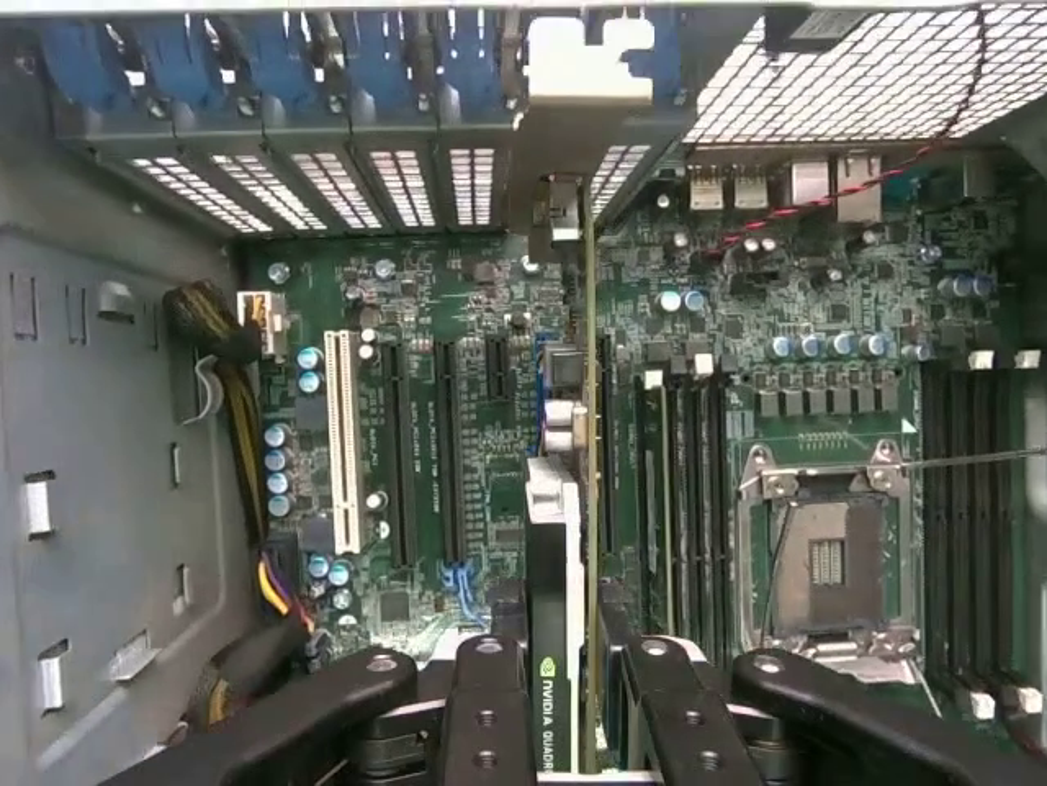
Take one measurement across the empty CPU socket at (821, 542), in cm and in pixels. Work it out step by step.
True span ≈ 7.6 cm
Edge pixels: (739, 546), (911, 539)
Span in the image = sqrt((911 - 739)^2 + (546 - 539)^2) = 172 px
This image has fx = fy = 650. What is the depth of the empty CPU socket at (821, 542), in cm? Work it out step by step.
Depth = focal length * true span / span in the image = 650 * 7.6 / 172 = 28.7 cm
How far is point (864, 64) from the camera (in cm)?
16.5
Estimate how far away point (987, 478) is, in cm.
27.7
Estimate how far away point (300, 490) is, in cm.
25.7
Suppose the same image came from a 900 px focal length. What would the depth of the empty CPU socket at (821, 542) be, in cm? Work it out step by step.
Depth = focal length * true span / span in the image = 900 * 7.6 / 172 = 39.8 cm
